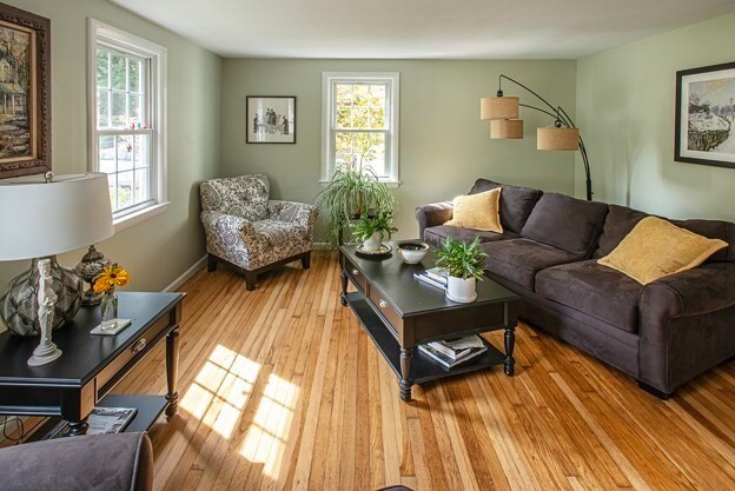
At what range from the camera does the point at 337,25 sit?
3883mm

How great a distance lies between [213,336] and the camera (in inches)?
135

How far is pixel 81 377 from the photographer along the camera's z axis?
163cm

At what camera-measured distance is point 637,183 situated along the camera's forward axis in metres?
4.68

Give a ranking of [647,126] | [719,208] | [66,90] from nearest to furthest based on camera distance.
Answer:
[66,90] → [719,208] → [647,126]

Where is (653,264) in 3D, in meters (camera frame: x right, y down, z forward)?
(1.71, 0.11, 2.95)

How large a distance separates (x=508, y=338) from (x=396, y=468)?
1114 mm

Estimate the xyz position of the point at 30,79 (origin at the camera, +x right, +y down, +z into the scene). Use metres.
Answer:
(-1.67, -0.82, 2.44)

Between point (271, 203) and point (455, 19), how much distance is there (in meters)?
2.74

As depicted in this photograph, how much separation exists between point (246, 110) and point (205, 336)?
3.19 meters

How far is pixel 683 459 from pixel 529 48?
400 cm

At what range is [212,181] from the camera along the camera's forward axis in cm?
494

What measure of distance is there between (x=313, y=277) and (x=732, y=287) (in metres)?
3.36

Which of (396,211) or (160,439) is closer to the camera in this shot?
(160,439)

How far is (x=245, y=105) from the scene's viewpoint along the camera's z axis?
5.71 m

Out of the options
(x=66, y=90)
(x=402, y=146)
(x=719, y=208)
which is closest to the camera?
(x=66, y=90)

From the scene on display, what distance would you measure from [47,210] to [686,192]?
14.6 ft

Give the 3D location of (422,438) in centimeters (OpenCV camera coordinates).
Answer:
(25, 89, 228)

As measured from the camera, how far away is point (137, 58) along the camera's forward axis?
3854mm

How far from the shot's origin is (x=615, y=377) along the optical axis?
2.87 meters

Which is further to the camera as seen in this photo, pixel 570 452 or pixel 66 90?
pixel 66 90

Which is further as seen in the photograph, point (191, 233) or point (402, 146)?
point (402, 146)

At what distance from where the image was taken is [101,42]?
328 centimetres
